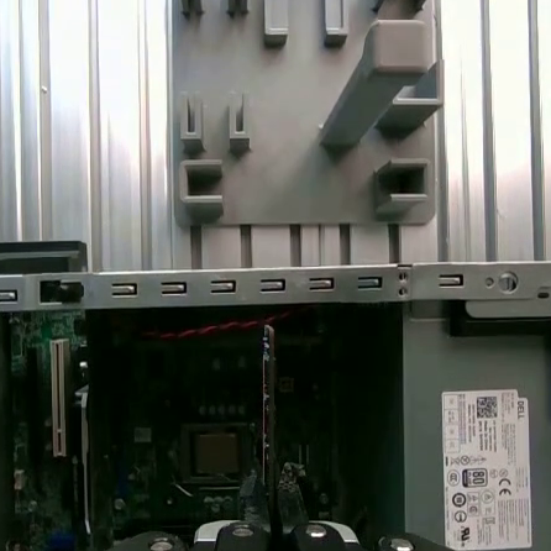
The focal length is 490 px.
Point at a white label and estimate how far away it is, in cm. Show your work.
Pixel: (484, 423)
Edge pixels: (484, 390), (488, 548)
Size in pixels = √((488 − 484)² + (548 − 390)²) = 158 px
Physical size ≈ 7.7 cm
Distance = focal length × physical size / size in pixels = 490 × 7.7 / 158 = 23.9 cm
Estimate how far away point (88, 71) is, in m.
0.39
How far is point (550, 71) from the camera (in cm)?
39.5
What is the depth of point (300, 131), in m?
0.39
